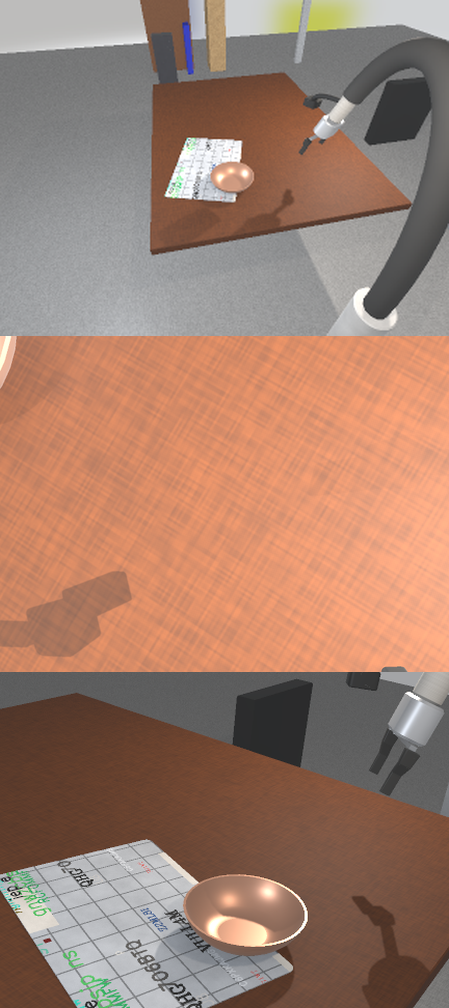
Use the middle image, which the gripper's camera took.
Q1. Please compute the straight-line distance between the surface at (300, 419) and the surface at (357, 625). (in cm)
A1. 12.3 cm.

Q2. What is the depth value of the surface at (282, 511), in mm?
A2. 257 mm.

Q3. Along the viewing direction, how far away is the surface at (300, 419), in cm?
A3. 25.9 cm.

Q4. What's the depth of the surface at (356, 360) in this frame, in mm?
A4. 256 mm.

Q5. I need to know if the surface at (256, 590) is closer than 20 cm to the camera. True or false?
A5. False.

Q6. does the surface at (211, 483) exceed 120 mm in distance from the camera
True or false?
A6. True.

